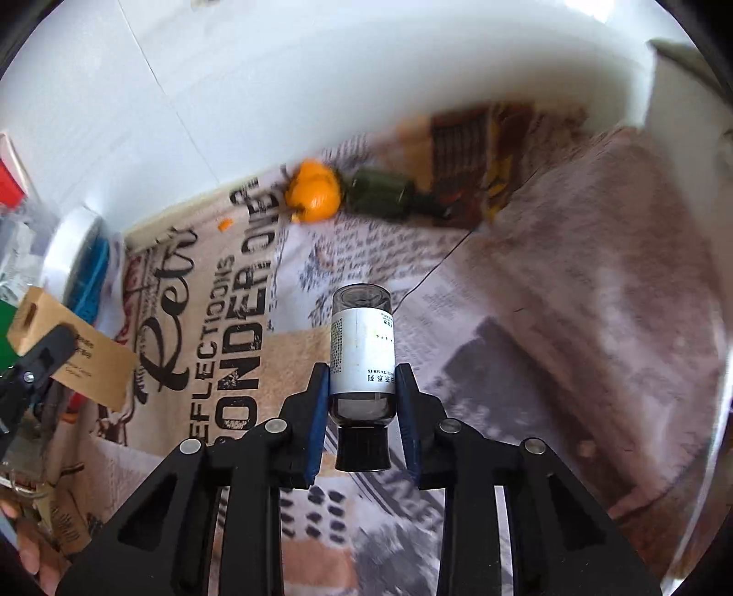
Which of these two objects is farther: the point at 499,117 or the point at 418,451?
the point at 499,117

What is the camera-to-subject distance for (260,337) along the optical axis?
0.212 meters

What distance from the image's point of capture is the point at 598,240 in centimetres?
12.1

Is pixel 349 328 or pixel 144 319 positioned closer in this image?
pixel 349 328

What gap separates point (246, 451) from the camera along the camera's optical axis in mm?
62

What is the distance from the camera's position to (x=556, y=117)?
195mm

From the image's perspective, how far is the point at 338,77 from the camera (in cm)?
20.5

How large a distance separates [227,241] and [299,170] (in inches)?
4.35

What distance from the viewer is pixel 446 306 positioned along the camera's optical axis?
0.191 metres

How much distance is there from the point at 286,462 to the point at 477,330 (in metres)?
0.152

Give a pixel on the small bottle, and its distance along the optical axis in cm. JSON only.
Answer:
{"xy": [362, 353], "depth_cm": 10.0}

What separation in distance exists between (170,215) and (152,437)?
0.299 metres

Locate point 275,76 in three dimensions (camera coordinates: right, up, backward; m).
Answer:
(-0.080, 0.219, -0.200)

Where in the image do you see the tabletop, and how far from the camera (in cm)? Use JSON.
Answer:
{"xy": [573, 321], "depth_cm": 13.7}

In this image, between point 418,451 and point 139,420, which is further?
point 139,420

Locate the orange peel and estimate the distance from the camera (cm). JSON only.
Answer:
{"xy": [315, 191], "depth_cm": 23.9}

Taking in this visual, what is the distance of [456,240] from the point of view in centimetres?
21.4

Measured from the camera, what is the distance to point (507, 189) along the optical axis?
0.219 m

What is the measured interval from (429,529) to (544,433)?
0.298 feet

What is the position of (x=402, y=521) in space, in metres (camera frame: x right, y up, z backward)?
(0.026, -0.128, -0.127)
